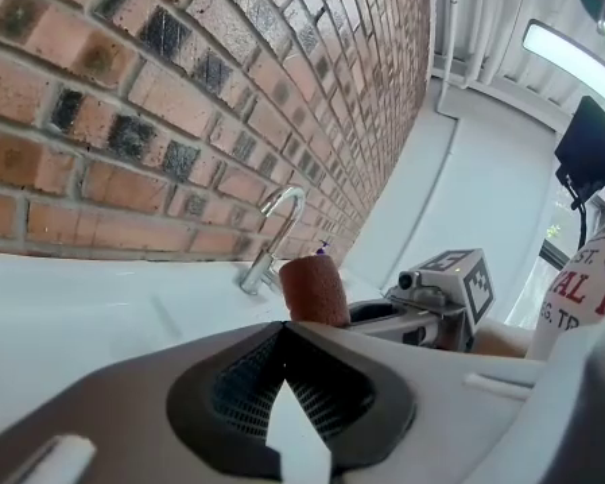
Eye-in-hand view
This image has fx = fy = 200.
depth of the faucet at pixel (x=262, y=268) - 44.8 centimeters.
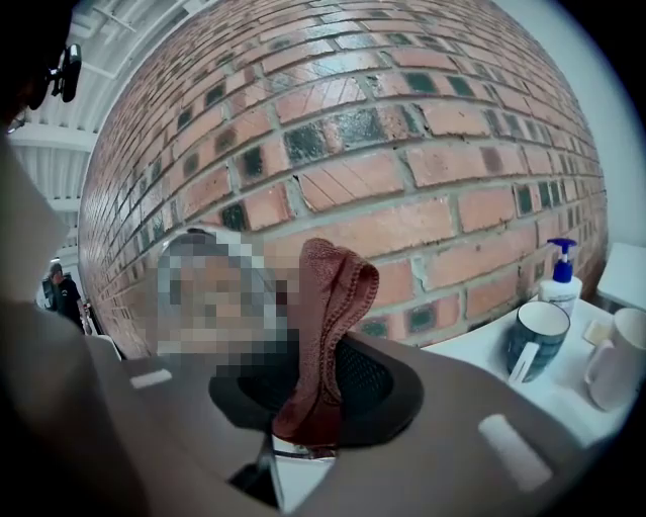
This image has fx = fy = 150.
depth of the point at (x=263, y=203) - 17.4 centimeters.
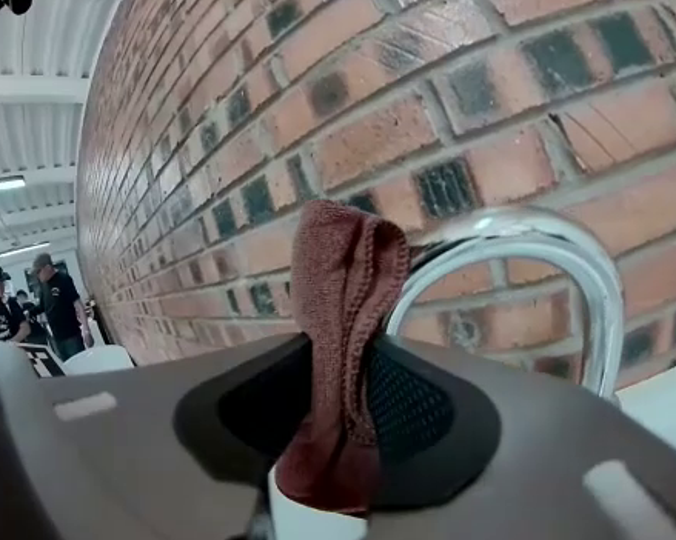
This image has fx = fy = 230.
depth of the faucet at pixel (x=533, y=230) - 7.7 centimeters.
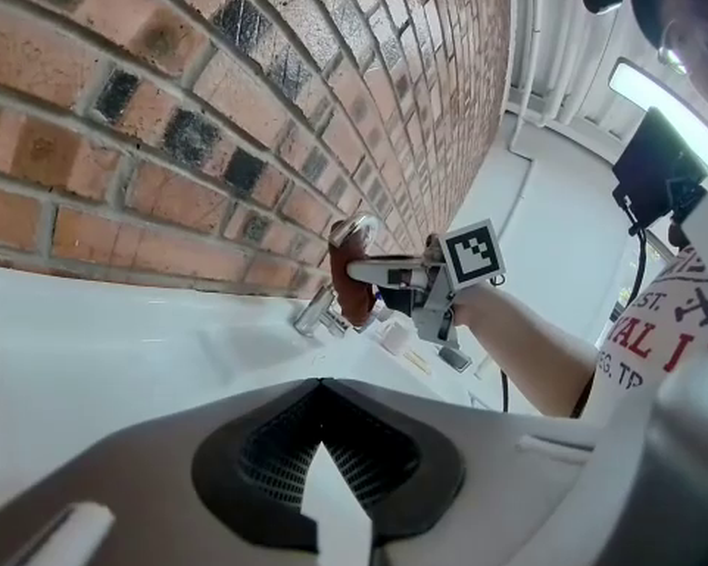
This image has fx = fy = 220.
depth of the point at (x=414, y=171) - 59.5 centimeters.
